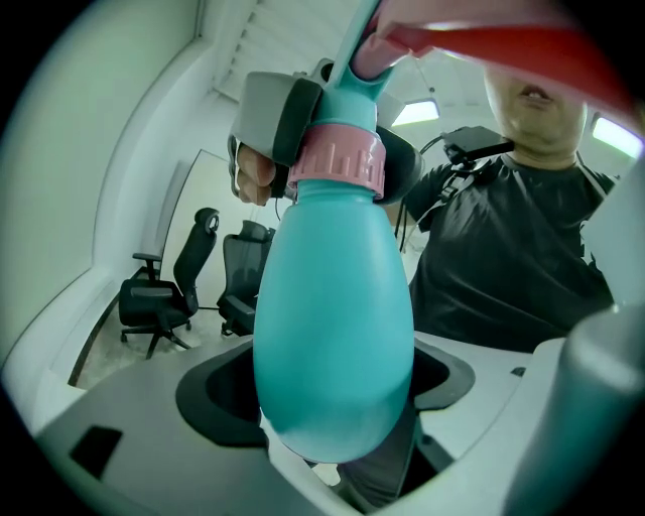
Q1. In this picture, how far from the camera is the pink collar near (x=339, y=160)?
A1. Along the camera's viewing axis, the pink collar near (x=339, y=160) is 6.2cm out.

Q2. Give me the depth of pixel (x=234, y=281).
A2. Relative to the camera, pixel (x=234, y=281) sits at a depth of 114.7cm.

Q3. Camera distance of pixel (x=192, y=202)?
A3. In camera coordinates, pixel (x=192, y=202) has a depth of 135.1cm.

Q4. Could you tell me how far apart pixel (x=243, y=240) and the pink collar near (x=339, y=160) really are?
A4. distance from pixel (x=243, y=240) to the pink collar near (x=339, y=160) is roughly 136.5cm

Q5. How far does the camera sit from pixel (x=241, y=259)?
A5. Pixel (x=241, y=259) lies at roughly 121.2cm from the camera.

